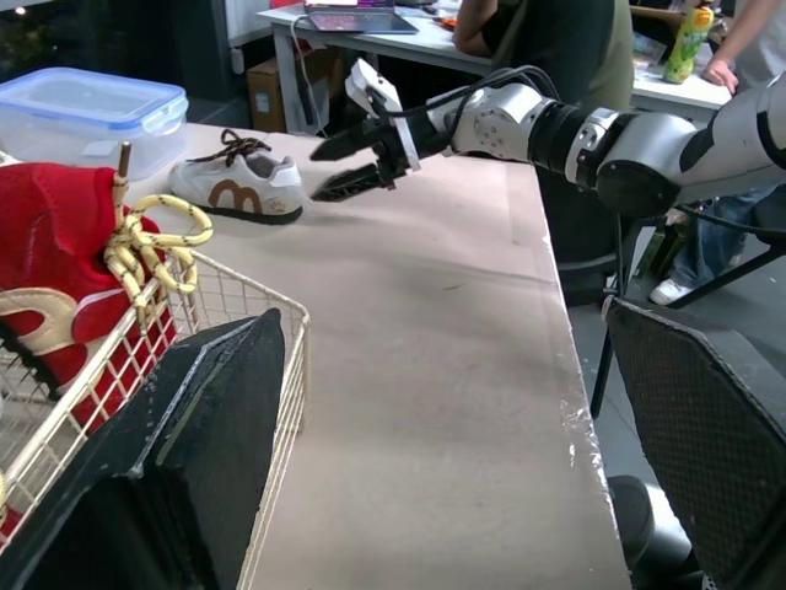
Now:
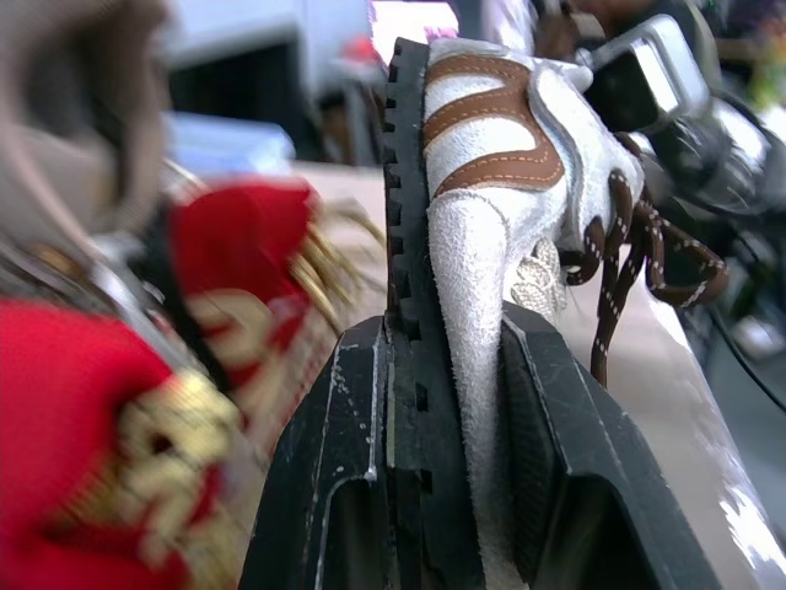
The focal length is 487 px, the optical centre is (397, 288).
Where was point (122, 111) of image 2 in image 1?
out of view
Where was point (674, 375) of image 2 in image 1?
[542, 335]
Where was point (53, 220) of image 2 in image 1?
out of view
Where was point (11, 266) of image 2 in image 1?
out of view
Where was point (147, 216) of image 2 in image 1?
out of view
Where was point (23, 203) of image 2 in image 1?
out of view
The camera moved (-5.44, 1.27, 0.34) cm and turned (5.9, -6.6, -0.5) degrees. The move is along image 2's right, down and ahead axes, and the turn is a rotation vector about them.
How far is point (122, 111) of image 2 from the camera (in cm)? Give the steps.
Match in image 1: out of view, so can't triangulate
Estimated depth ≈ 18.2 cm
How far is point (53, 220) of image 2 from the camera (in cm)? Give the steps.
Match in image 1: out of view, so can't triangulate
Estimated depth ≈ 13.2 cm
